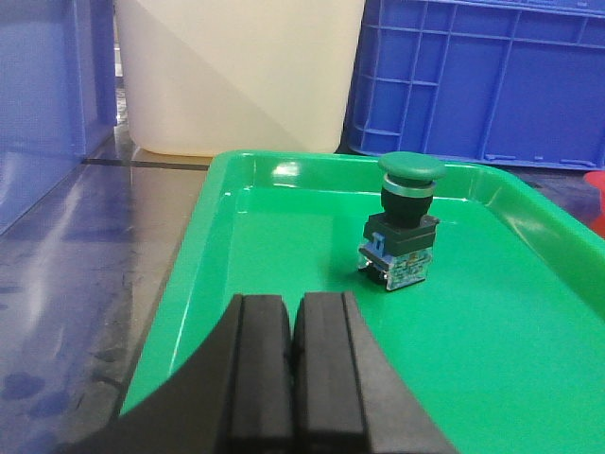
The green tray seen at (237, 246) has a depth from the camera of 0.314 m.
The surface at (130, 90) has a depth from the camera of 0.451 m.
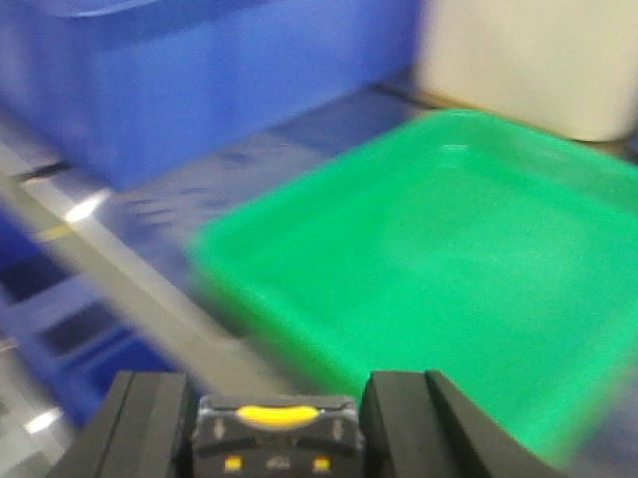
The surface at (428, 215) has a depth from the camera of 0.515 m.
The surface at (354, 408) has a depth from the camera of 0.109 m.
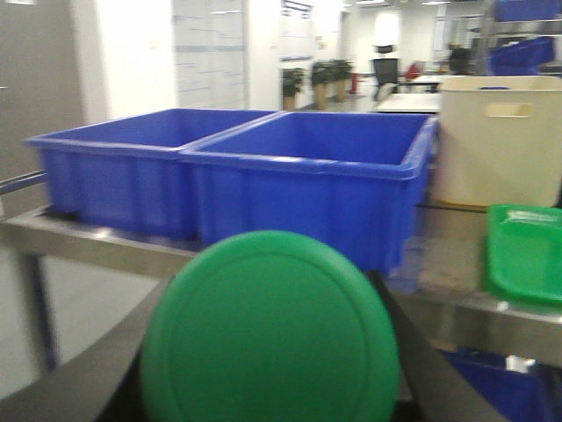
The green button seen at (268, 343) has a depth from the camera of 0.083 m.
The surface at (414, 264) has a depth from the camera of 0.636 m.
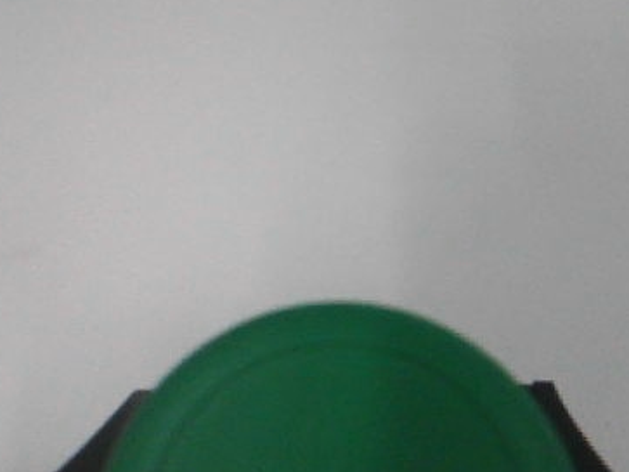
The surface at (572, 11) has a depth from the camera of 0.189 m.
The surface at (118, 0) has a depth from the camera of 0.190 m.
